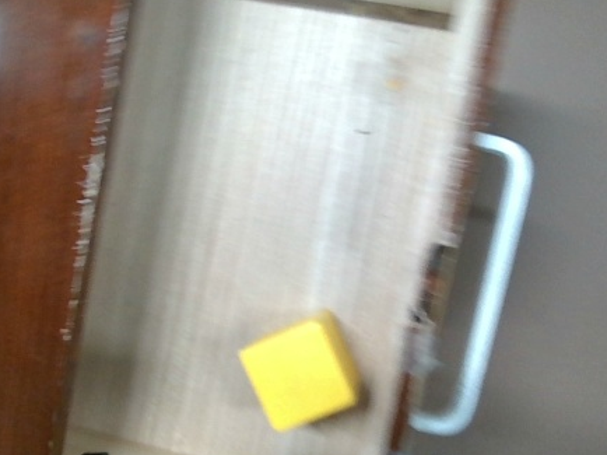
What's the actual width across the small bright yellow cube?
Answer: About 58 mm.
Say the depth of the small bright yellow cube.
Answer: About 307 mm.
